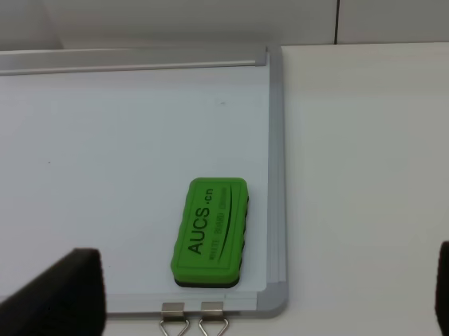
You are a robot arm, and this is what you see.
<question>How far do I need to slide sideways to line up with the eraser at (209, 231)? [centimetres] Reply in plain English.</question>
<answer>To line the gripper up with the eraser at (209, 231), it needs to move 3.6 centimetres left.</answer>
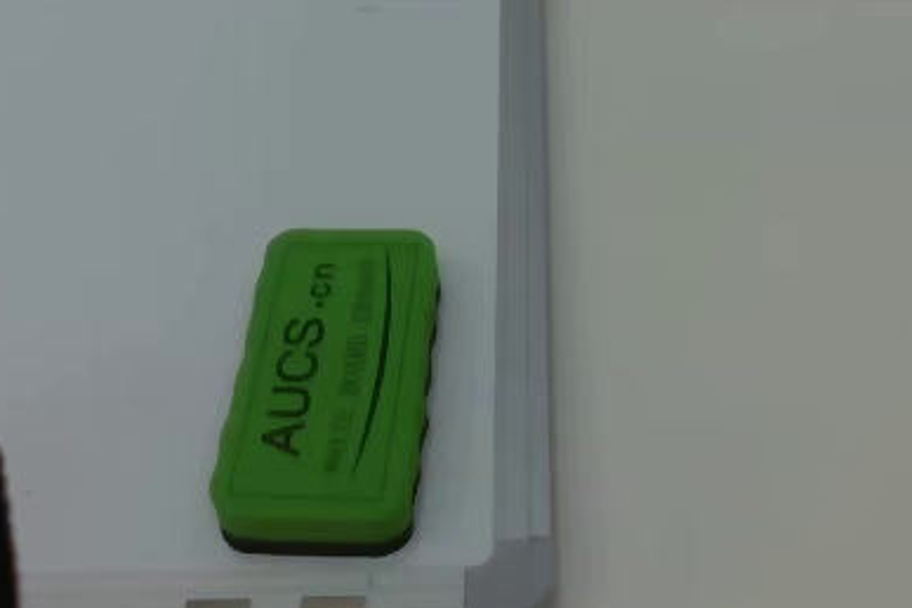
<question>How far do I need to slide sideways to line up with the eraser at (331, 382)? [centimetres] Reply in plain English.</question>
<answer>To line the gripper up with the eraser at (331, 382), it needs to move 3.4 centimetres left.</answer>
